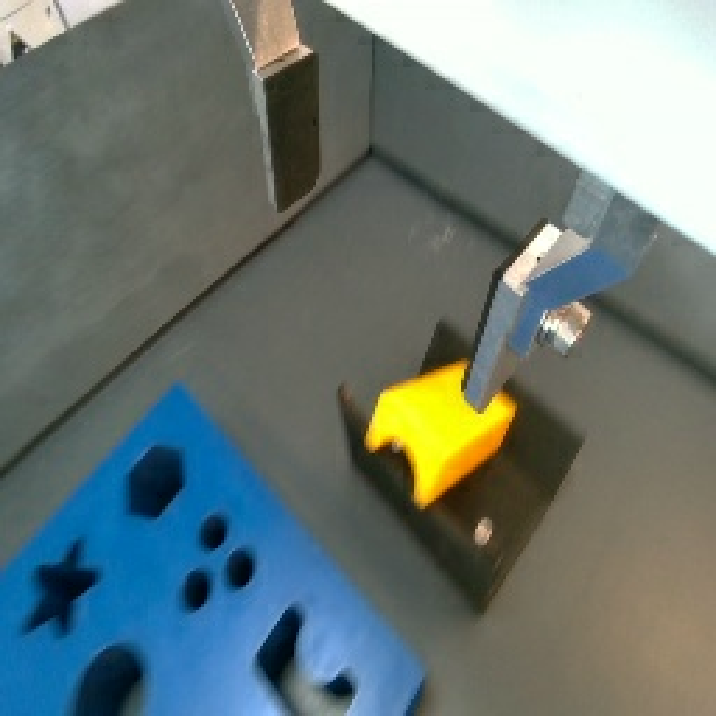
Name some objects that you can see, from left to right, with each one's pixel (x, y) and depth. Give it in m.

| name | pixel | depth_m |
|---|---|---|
| blue shape sorter board | [174, 577] | 0.259 |
| yellow plastic block | [443, 437] | 0.240 |
| black metal bracket | [476, 530] | 0.287 |

